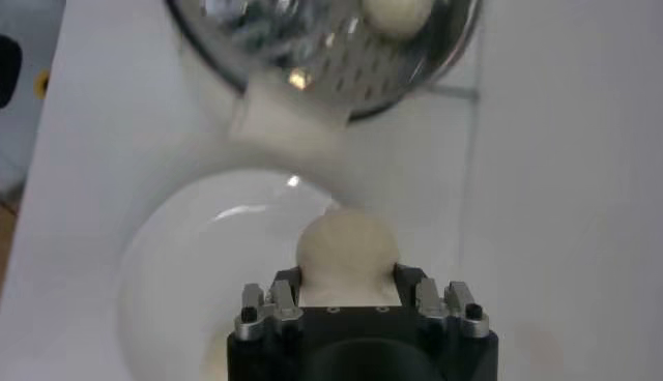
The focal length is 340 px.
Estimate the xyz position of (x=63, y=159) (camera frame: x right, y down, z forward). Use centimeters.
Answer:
(-30.2, -4.1, 37.7)

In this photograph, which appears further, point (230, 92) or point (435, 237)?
point (435, 237)

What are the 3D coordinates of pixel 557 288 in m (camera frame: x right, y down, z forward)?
(0.280, 0.115, 0.423)

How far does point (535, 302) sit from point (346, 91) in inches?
14.41

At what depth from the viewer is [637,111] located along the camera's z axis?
1.258 ft

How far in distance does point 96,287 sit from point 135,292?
0.045m

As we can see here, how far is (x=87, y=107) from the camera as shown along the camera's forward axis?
38.8 cm

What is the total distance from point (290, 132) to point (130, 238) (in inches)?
10.21

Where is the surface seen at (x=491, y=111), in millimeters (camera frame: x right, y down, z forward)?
(263, -143, 567)

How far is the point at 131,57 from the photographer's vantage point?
1.336 ft

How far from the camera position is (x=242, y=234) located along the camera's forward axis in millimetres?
441

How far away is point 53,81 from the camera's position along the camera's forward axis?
1.240ft

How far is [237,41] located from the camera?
30.4cm

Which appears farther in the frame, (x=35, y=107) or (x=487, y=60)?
(x=35, y=107)

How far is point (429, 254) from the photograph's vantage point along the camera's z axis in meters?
0.544

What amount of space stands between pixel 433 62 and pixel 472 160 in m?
0.287

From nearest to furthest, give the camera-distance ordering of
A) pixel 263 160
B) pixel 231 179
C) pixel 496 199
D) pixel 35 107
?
pixel 231 179 < pixel 263 160 < pixel 496 199 < pixel 35 107

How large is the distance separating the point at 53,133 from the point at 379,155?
0.408 m

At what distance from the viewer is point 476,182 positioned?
569 millimetres

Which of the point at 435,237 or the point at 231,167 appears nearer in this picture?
the point at 231,167

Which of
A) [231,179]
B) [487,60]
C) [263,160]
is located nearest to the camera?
[231,179]

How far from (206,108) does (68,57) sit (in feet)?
0.508

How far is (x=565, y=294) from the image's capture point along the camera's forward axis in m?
0.413
